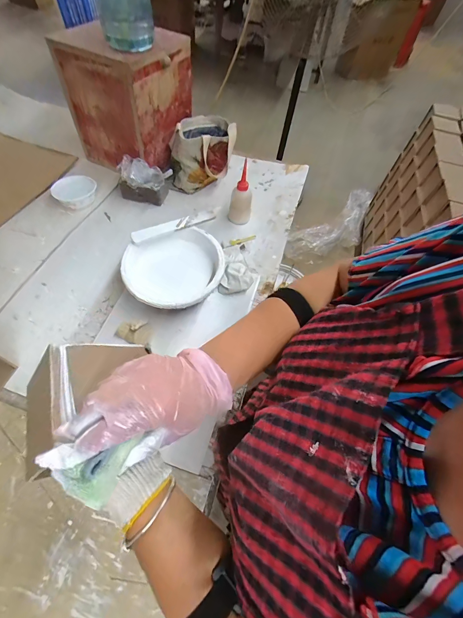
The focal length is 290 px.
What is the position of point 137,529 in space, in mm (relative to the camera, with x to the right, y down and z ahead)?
(-85, 199, 263)

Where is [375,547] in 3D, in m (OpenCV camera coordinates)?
(0.073, 0.121, 0.150)

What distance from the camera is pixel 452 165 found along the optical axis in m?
1.03

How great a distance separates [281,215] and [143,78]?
0.48 metres

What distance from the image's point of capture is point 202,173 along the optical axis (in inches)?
32.34

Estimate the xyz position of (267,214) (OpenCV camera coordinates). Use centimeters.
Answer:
(10.4, -28.0, 84.0)

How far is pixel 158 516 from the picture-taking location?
0.27m

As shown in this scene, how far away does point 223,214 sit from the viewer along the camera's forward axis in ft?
2.78

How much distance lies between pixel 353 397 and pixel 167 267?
0.51 meters

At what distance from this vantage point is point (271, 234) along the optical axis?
80.0 centimetres

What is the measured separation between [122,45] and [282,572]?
2.979 ft

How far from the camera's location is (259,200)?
0.87m

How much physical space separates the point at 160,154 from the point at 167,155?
2.2cm

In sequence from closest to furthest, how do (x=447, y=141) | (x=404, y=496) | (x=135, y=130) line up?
(x=404, y=496), (x=135, y=130), (x=447, y=141)

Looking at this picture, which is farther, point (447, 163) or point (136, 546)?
point (447, 163)

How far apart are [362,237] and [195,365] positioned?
1.64 meters

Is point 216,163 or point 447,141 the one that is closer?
point 216,163

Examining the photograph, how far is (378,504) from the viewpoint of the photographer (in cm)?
17.0

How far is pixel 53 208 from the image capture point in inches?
30.76

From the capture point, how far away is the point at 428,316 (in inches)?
7.15

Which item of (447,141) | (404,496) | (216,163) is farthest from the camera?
(447,141)

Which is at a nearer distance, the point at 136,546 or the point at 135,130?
the point at 136,546

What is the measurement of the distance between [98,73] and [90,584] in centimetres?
98.9
